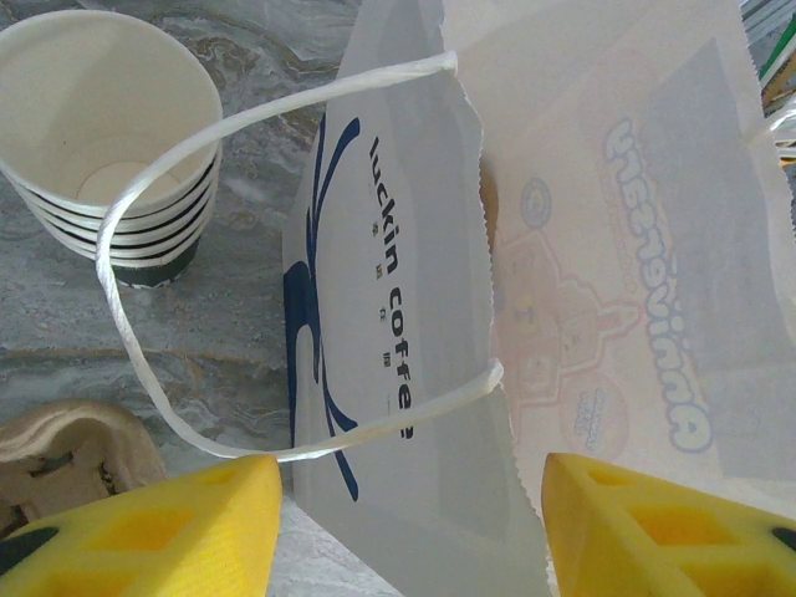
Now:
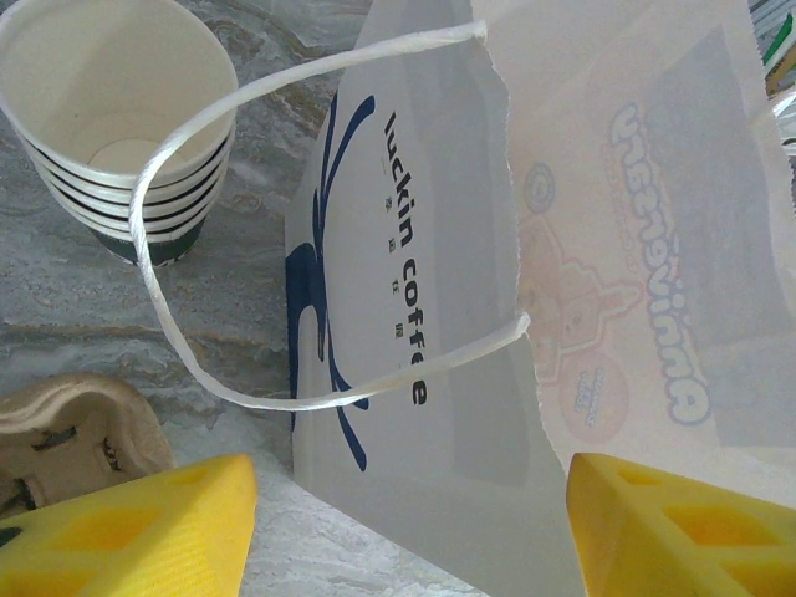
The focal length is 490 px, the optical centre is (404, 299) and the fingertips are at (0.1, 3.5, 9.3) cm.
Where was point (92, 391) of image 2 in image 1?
[86, 417]
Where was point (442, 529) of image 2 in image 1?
[428, 572]
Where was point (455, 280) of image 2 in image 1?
[436, 316]
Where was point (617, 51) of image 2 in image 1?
[610, 64]
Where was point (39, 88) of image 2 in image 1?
[24, 120]
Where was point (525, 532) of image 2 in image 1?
[506, 590]
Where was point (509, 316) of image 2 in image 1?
[483, 364]
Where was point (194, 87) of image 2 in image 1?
[181, 112]
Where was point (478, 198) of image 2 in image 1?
[456, 234]
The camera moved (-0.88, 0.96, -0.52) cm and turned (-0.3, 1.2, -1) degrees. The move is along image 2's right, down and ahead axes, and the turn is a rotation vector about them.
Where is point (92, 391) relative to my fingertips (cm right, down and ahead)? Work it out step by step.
Same point in image 1: (86, 417)
Lens distortion: small
With the camera's turn undone = (86, 417) rotated by (0.3, -1.2, 1) degrees = (70, 410)
Disparity in x = 70 − 92 = -22 px
Pixels from centre = 70 − 404 = -334 px
Depth = (focal length × move right − pixels from centre × move ahead) / disparity = (490 × (-0.88) − (-334) × (-0.52)) / (-22) = (-431.2 − 173.68) / (-22) = -604.88 / (-22) = 27.5 cm
Right of the camera ≈ -17.7 cm
Down from the camera ≈ 5.2 cm
Offset = (right, down, depth) − fingertips = (-17.7, 5.2, 27.5) − (0.1, 3.5, 9.3) = (-17.8, 1.7, 18.2) cm
Between the fingers? no
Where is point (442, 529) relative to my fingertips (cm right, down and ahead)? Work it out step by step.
Same point in image 1: (428, 572)
Lens distortion: small
With the camera's turn undone = (428, 572) rotated by (0.3, -1.2, 1) degrees = (413, 569)
Disparity in y = 569 − 529 = 40 px
Pixels from centre = 569 − 299 = 270 px
Depth = (focal length × move down − pixels from centre × move ahead) / disparity = (490 × 0.96 − 270 × (-0.52)) / 40 = (470.4 − (-140.4)) / 40 = 610.8 / 40 = 15.3 cm
Right of the camera = (x − centre x) × depth / focal length = (442 − 404) × 15.3 / 490 = 1.2 cm
Down from the camera = (y − centre y) × depth / focal length = (529 − 299) × 15.3 / 490 = 7.2 cm
Offset = (right, down, depth) − fingertips = (1.2, 7.2, 15.3) − (0.1, 3.5, 9.3) = (1.1, 3.7, 6.0) cm
Between the fingers? no
